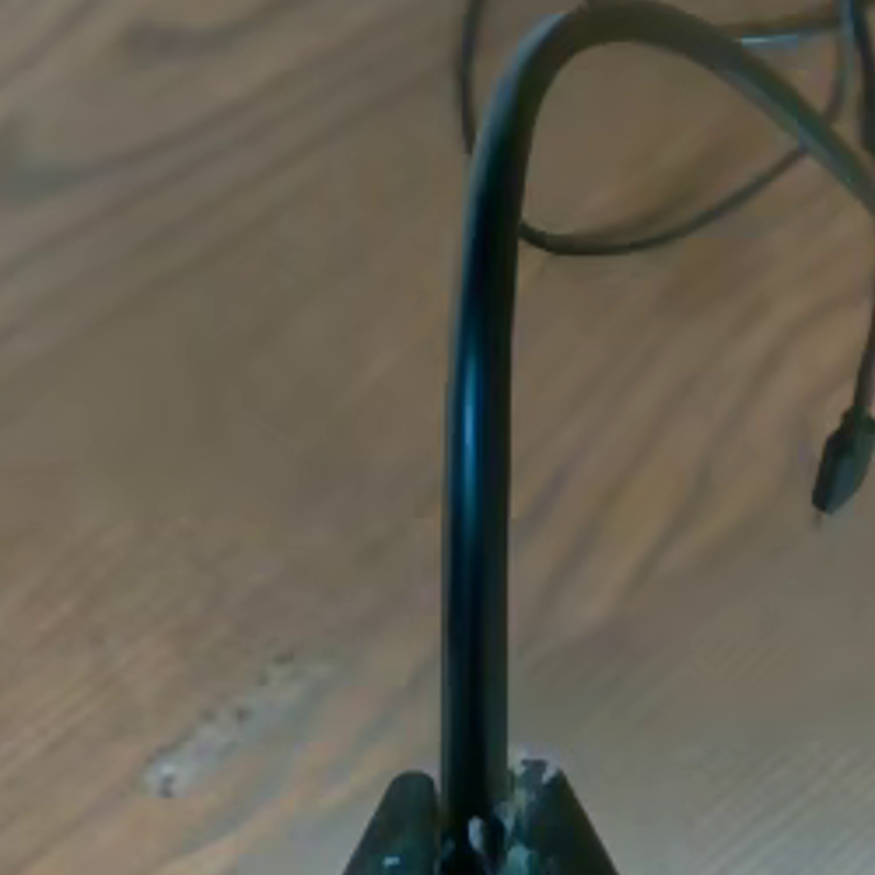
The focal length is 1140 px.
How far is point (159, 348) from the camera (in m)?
0.432
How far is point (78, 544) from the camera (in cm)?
43.0
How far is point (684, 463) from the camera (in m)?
0.407
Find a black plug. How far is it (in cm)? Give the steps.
Pixel: (848, 453)
Opposite edges: (830, 511), (859, 411)
Size in pixels = sqrt((859 - 830)^2 + (511 - 411)^2) = 104 px
Actual size: about 3.7 cm
Depth = focal length * actual size / size in pixels = 1140 * 3.7 / 104 = 40.6 cm
